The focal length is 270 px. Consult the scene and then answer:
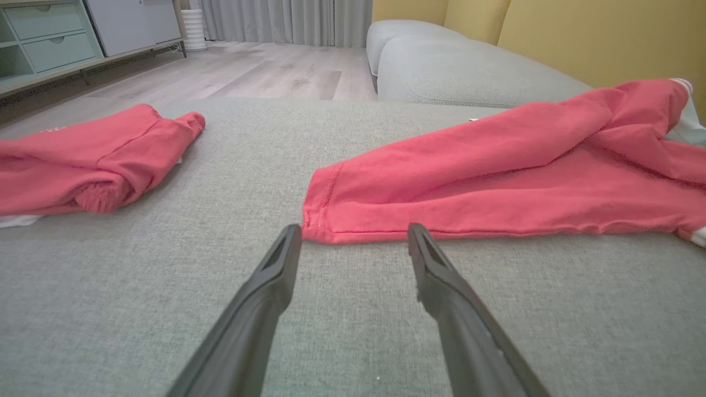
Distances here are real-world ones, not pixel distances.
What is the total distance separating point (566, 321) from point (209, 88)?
6.629 feet

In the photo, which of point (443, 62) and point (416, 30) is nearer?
point (443, 62)

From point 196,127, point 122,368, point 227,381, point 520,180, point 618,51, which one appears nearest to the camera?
point 227,381

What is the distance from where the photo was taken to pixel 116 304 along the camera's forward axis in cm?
14.3

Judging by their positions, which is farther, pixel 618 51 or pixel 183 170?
pixel 618 51

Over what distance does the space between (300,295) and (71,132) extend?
0.224 meters

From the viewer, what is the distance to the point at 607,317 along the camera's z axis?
144 millimetres

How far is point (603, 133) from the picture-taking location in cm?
24.7

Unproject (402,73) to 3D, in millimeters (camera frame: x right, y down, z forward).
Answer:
(141, -401, 779)

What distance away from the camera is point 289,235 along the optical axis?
0.096m

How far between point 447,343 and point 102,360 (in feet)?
0.526

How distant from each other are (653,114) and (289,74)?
7.136ft

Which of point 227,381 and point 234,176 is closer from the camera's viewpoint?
point 227,381

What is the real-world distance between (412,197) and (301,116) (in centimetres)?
21.0

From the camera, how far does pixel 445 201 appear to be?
18.1cm

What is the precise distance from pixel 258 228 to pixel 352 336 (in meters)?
0.094

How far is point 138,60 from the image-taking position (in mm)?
2236

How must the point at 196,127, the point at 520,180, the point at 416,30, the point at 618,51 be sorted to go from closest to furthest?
1. the point at 520,180
2. the point at 196,127
3. the point at 618,51
4. the point at 416,30

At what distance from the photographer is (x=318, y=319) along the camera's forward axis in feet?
0.464

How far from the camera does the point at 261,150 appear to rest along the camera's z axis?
0.260 meters

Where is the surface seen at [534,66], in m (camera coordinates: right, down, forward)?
(0.531, -0.425, 0.776)

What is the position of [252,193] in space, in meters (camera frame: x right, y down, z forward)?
(-0.078, -0.014, 0.209)

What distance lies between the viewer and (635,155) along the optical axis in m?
0.237
